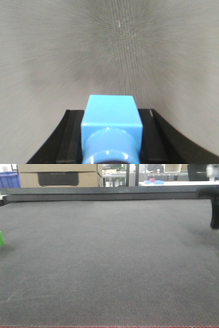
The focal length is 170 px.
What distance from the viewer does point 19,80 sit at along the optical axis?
167 millimetres

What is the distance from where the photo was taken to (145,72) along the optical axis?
0.17m

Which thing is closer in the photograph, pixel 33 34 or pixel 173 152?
pixel 173 152

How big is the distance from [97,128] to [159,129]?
0.03 metres

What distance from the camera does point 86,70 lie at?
6.13 inches

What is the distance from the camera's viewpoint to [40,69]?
0.16 m

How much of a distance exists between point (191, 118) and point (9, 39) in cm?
19.8

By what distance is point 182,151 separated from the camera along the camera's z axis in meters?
0.07

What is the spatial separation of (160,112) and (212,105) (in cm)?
5.4

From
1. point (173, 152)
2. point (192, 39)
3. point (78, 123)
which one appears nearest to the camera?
point (173, 152)

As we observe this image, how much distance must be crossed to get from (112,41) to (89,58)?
0.03 m

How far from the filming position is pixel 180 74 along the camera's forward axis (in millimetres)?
158

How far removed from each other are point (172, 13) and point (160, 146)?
0.11 m

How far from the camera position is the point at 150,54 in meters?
0.16

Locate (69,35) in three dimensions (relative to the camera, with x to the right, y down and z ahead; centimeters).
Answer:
(-3.5, -3.7, 15.1)

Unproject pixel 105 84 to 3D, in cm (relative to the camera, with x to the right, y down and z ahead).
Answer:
(-0.4, 0.7, 15.8)

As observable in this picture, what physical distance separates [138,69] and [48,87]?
9.0 cm

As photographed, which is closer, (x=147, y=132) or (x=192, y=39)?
(x=147, y=132)

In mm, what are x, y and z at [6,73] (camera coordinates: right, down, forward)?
(-102, -3, 167)

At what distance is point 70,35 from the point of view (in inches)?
5.94

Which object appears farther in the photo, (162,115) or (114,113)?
(162,115)

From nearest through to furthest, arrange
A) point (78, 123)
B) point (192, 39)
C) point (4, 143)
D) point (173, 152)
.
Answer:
point (173, 152), point (78, 123), point (192, 39), point (4, 143)

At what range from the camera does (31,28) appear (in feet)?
0.51
